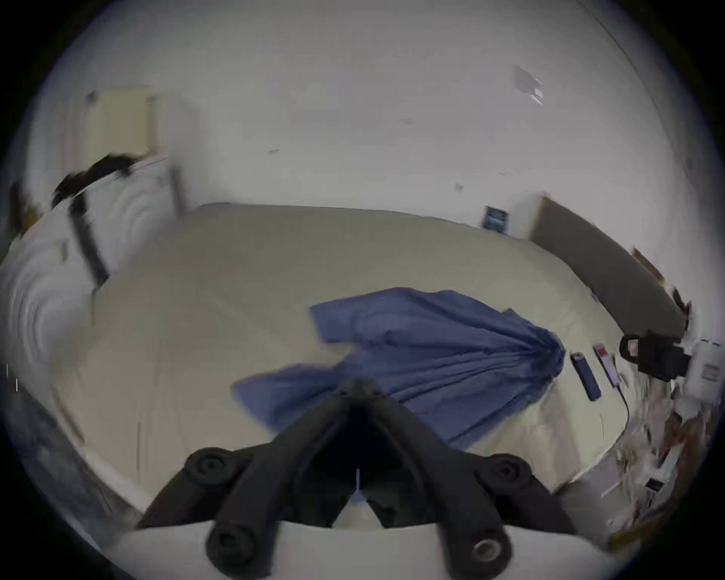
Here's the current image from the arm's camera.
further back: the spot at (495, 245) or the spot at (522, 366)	the spot at (495, 245)
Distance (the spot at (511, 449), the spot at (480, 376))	0.15 m
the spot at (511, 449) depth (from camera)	0.23 m
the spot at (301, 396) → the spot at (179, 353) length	0.24 m
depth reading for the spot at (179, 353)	0.28 m
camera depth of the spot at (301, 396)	0.27 m
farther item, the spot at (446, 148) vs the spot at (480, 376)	the spot at (446, 148)
